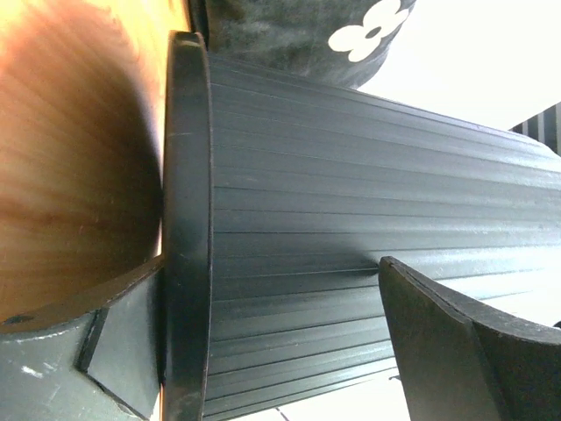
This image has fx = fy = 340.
Question: How far does the camera sit from the spot at (x=49, y=356)?
1. 201 mm 2. 60 mm 3. 110 mm
Answer: 2

Question: How much distance separates the camera from the spot at (x=290, y=285)?
1. 42 mm 2. 75 mm 3. 133 mm
Answer: 3

Question: Please report the distance between the lens and the spot at (x=130, y=70).
1. 418 mm 2. 124 mm 3. 68 mm 4. 228 mm
Answer: 4

Question: Depth to the spot at (x=166, y=184), please.
1. 104 mm 2. 52 mm
Answer: 1

Question: What depth would a depth sensor at the camera report for the spot at (x=193, y=74)?
1. 69 mm 2. 40 mm 3. 23 mm 4. 117 mm
Answer: 4

